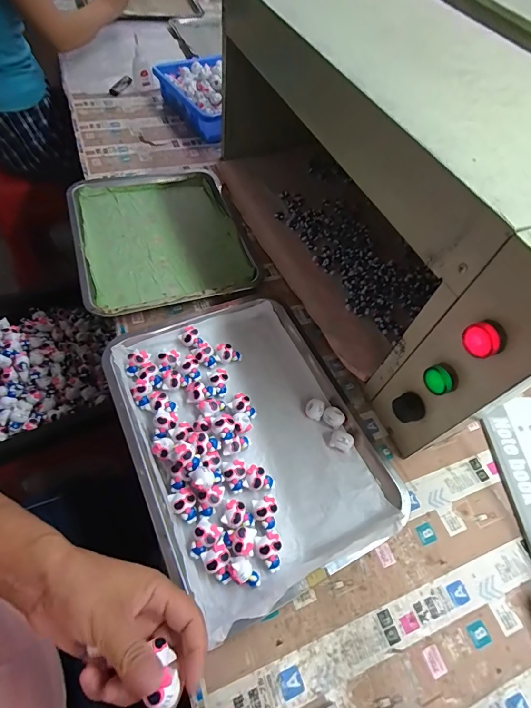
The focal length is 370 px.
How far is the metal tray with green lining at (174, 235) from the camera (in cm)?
60.8
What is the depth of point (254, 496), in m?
0.41
